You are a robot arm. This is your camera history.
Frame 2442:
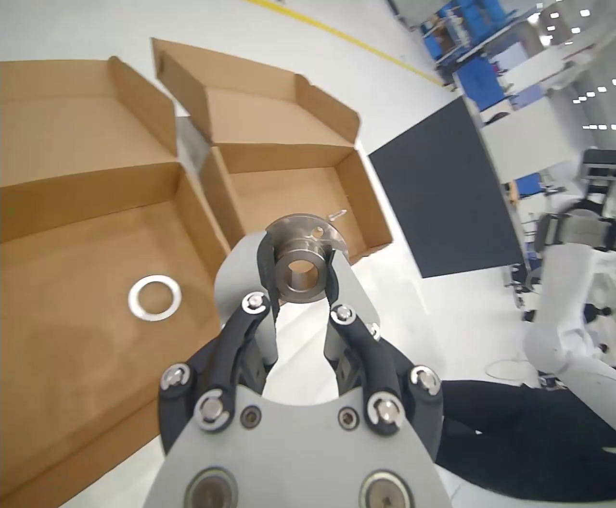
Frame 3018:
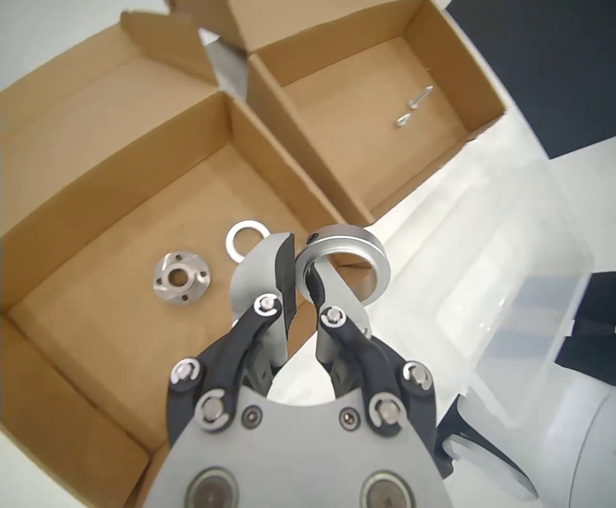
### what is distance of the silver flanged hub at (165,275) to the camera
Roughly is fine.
9 inches

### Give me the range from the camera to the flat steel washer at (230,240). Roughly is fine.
10 inches

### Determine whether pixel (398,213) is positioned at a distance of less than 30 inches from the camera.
Yes

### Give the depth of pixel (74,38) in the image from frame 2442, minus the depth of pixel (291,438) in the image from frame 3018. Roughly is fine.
30 inches

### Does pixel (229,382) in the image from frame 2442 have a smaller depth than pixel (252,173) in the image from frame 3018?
Yes

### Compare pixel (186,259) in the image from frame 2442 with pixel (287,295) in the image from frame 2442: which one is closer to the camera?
Pixel (287,295) in the image from frame 2442

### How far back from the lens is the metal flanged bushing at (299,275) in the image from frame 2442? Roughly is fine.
6 inches

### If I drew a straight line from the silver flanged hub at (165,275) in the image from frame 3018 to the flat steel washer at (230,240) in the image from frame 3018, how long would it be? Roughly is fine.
3 inches

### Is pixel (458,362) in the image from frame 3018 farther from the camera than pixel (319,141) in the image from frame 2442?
No

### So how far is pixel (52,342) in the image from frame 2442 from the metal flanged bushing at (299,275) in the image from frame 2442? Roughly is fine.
10 inches

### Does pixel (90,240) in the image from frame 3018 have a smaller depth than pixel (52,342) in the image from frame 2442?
No

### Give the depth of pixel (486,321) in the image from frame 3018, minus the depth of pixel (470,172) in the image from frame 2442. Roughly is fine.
-23 inches

